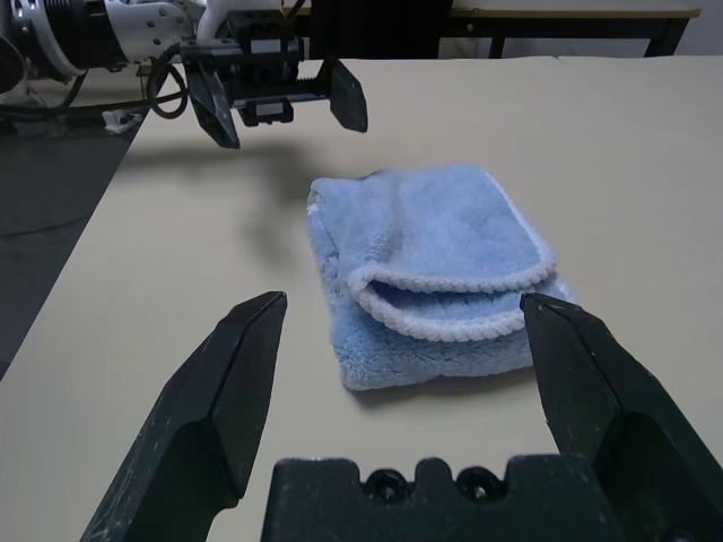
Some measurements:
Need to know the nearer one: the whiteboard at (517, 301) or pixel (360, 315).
No whiteboard in view, so I can't say.
